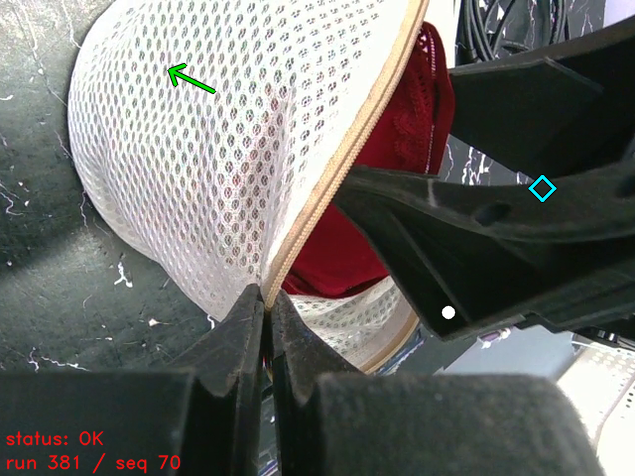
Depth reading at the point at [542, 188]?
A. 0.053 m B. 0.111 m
B
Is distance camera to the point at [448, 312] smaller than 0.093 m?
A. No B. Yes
A
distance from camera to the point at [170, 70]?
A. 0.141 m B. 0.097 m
A
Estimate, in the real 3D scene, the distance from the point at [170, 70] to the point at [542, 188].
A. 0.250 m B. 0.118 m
B
